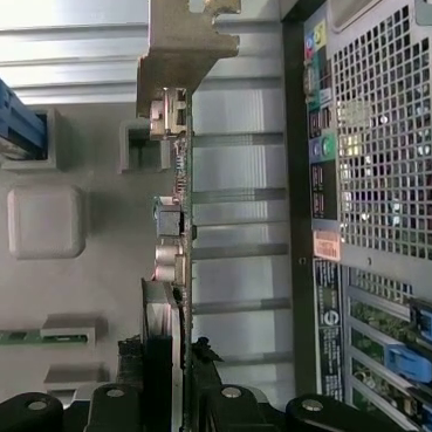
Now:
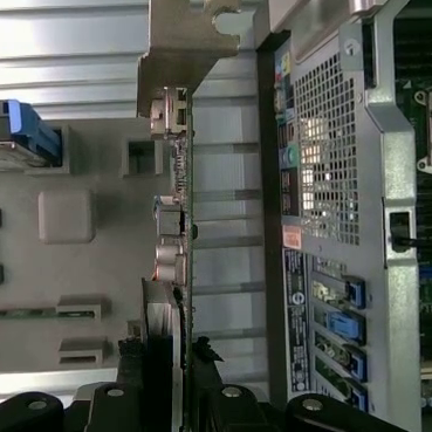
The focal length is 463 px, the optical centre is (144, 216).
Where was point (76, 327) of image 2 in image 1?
[66, 353]
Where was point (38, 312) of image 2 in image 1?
[19, 335]
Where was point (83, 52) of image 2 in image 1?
[74, 23]
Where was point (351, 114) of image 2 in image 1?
[424, 86]
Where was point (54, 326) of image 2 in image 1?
[39, 352]
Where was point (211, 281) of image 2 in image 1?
[225, 297]
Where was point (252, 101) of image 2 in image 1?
[276, 82]
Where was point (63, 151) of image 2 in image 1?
[49, 141]
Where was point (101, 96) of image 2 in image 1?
[95, 77]
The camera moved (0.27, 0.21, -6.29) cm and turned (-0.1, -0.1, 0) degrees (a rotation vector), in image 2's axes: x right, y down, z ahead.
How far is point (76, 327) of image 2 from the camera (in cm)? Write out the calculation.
In image 1: (66, 353)
Lens distortion: small
Without the rotation = (66, 353) rotated by (0.1, 0.1, 0) degrees = (67, 352)
Parallax in y = 352 − 327 = 25 px
Pixels from centre = 352 − 216 = 136 px
Depth = (focal length × move down − pixels from centre × move ahead) / parallax = (463 × 0.21 − 136 × (-6.29)) / 25 = (97.23 − (-855.44)) / 25 = 952.67 / 25 = 38.1 cm
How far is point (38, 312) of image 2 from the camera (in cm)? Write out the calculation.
In image 1: (19, 335)
Lens distortion: small
Without the rotation = (19, 335) rotated by (0.1, 0.1, 0) degrees = (20, 334)
Parallax in y = 334 − 312 = 22 px
Pixels from centre = 334 − 216 = 118 px
Depth = (focal length × move down − pixels from centre × move ahead) / parallax = (463 × 0.21 − 118 × (-6.29)) / 22 = (97.23 − (-742.22)) / 22 = 839.45 / 22 = 38.2 cm
